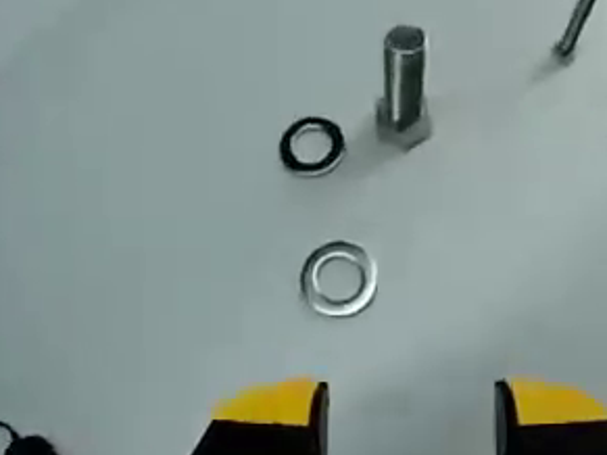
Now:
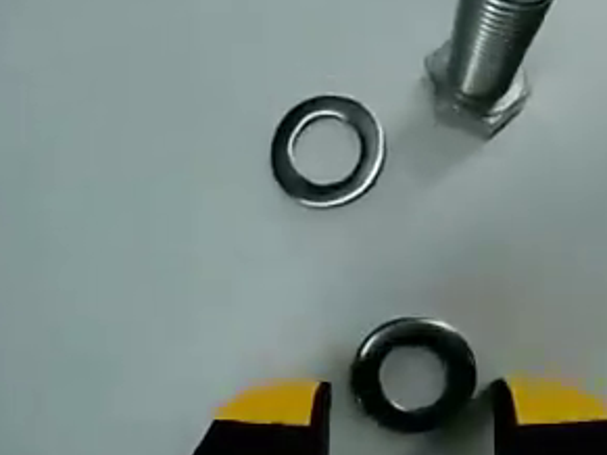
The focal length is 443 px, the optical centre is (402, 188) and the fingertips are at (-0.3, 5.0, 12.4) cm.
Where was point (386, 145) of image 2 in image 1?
[346, 147]
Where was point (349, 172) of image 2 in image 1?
[322, 158]
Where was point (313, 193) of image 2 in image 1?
[299, 167]
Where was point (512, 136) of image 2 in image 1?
[421, 152]
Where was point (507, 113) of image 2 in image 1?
[419, 136]
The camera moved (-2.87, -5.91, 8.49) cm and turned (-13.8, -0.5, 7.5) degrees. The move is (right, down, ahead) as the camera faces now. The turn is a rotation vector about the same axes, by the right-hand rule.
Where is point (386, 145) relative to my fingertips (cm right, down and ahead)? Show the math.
Same point in image 1: (346, 147)
Lens distortion: small
Corrected for the turn = (346, 147) rotated by (13.8, 0.5, -7.5) degrees = (335, 43)
Parallax in y = 43 − 145 = -102 px
Pixels from centre = 43 − 188 = -145 px
Depth = (focal length × move down − pixels from centre × move ahead) / parallax = (443 × (-5.91) − (-145) × 8.49) / (-102) = (-2618.13 − (-1231.05)) / (-102) = -1387.08 / (-102) = 13.6 cm
Right of the camera = (x − centre x) × depth / focal length = (386 − 402) × 13.6 / 443 = -0.5 cm
Down from the camera = (y − centre y) × depth / focal length = (145 − 188) × 13.6 / 443 = -1.3 cm
From the fingertips = (right, down, depth) − fingertips = (-0.5, -1.3, 13.6) − (-0.3, 5.0, 12.4) = (-0.2, -6.3, 1.2) cm
Between the fingers? no
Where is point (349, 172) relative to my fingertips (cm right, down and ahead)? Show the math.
Same point in image 1: (322, 158)
Lens distortion: small
Corrected for the turn = (322, 158) rotated by (13.8, 0.5, -7.5) degrees = (312, 59)
Parallax in y = 59 − 172 = -113 px
Pixels from centre = 59 − 188 = -129 px
Depth = (focal length × move down − pixels from centre × move ahead) / parallax = (443 × (-5.91) − (-129) × 8.49) / (-113) = (-2618.13 − (-1095.21)) / (-113) = -1522.92 / (-113) = 13.5 cm
Right of the camera = (x − centre x) × depth / focal length = (349 − 402) × 13.5 / 443 = -1.6 cm
Down from the camera = (y − centre y) × depth / focal length = (172 − 188) × 13.5 / 443 = -0.5 cm
From the fingertips = (right, down, depth) − fingertips = (-1.6, -0.5, 13.5) − (-0.3, 5.0, 12.4) = (-1.3, -5.5, 1.1) cm
Between the fingers? no
